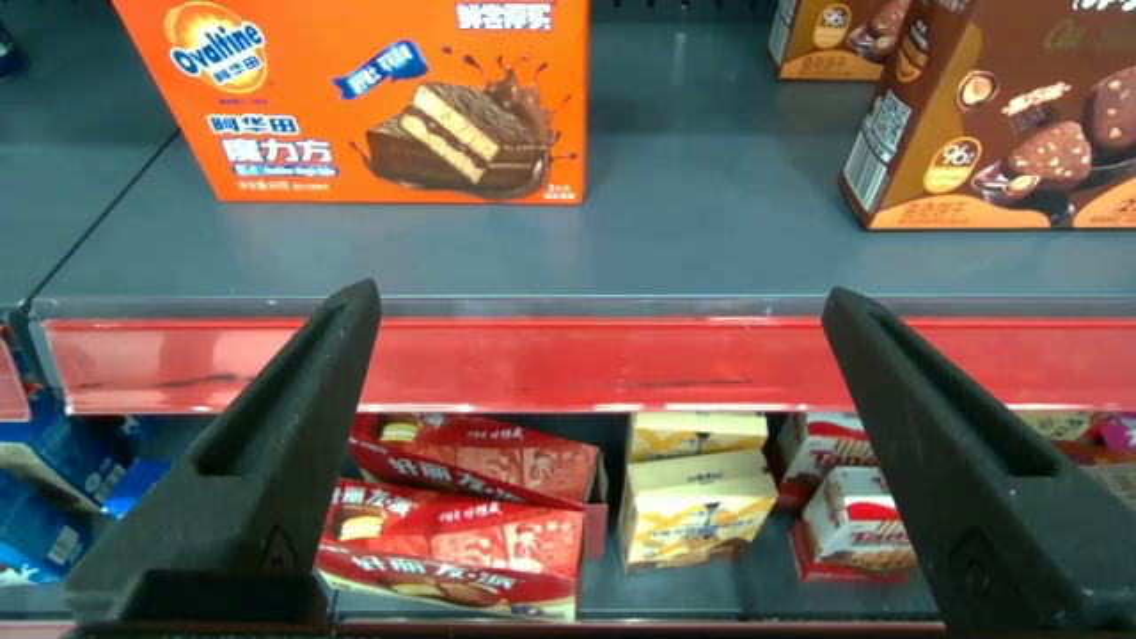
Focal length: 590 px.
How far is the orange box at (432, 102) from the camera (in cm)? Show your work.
True size ≈ 19.3 cm
Edges: (167, 102), (586, 102)
Apparent size = 586 - 167 = 419 px
Distance = focal length · true size / apparent size = 590 · 19.3 / 419 = 27.2 cm
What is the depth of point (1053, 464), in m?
0.076
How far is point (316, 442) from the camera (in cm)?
8.7
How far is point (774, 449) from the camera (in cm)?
57.9
